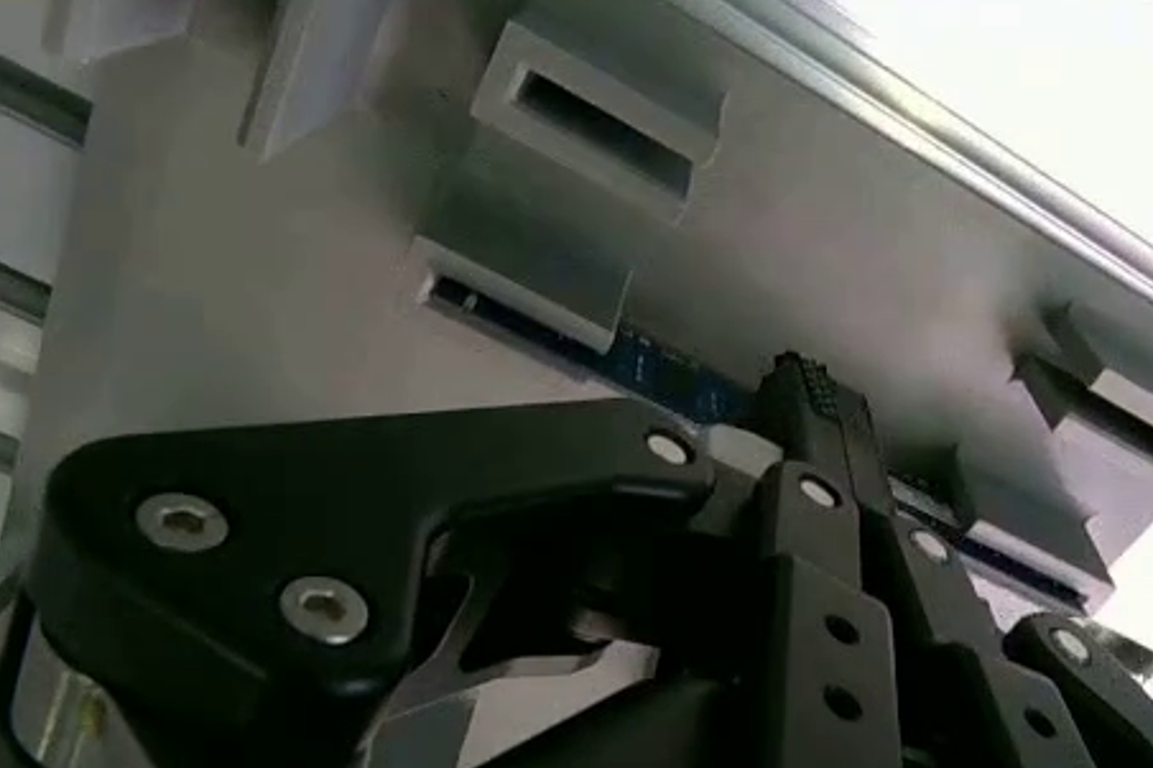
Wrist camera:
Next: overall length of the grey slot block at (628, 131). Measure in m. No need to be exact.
0.03 m.
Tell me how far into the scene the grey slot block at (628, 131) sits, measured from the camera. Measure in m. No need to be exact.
0.16 m.
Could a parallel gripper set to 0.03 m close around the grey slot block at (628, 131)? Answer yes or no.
Yes.
